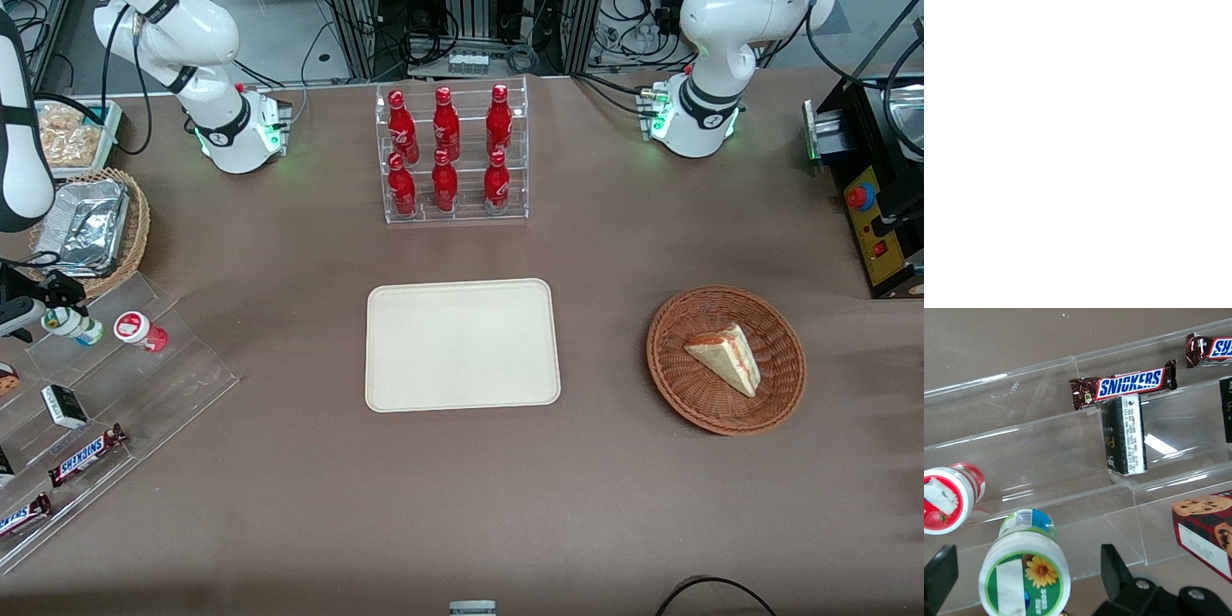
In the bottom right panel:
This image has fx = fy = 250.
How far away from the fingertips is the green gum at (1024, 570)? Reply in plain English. The gap between the jaw tips and the green gum at (1024, 570) is about 16 mm.
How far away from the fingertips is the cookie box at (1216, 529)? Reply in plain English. The gap between the jaw tips and the cookie box at (1216, 529) is about 130 mm.
